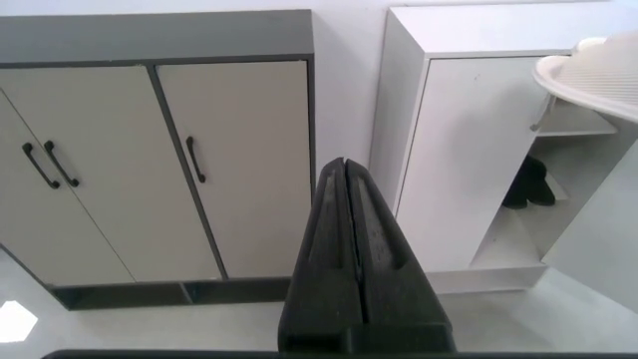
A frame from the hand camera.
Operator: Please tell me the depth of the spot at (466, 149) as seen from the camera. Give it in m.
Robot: 0.518
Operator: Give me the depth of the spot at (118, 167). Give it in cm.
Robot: 51.2
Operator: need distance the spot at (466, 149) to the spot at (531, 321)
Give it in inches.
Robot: 21.4
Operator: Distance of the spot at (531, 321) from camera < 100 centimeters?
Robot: Yep
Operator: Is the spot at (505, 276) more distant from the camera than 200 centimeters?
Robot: Nope
